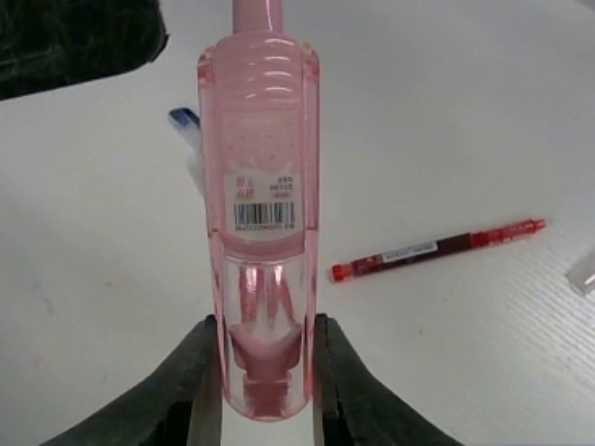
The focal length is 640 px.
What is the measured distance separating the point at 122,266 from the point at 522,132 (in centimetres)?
24.2

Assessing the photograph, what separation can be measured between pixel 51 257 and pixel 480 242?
9.92 inches

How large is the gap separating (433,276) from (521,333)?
0.053 meters

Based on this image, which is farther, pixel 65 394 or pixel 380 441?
pixel 65 394

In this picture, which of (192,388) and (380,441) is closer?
(380,441)

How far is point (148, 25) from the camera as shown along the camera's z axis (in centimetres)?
7.9

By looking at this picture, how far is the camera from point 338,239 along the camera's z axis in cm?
36.0

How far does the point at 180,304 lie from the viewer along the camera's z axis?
1.196ft

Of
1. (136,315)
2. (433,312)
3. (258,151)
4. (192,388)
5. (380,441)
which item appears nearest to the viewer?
(380,441)

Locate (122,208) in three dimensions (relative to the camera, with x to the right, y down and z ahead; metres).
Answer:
(-0.106, -0.009, 0.389)

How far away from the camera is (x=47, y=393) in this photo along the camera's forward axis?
1.190 ft

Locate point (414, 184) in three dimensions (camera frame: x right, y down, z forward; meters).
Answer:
(0.065, -0.021, 0.361)

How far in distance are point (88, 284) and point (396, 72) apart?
0.222 metres

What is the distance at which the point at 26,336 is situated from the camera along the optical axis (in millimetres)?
376

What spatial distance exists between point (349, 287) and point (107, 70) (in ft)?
0.920

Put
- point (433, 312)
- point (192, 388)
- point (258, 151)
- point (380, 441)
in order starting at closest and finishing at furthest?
point (380, 441)
point (192, 388)
point (258, 151)
point (433, 312)

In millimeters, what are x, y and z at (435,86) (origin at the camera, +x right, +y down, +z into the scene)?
(80, -79, 377)

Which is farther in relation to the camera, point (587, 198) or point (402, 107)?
point (402, 107)

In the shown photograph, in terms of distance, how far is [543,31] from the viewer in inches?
14.78

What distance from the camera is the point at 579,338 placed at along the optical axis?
32.2 centimetres

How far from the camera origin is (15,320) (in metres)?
0.380

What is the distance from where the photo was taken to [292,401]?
0.142 metres

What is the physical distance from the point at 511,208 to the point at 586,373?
0.093 metres
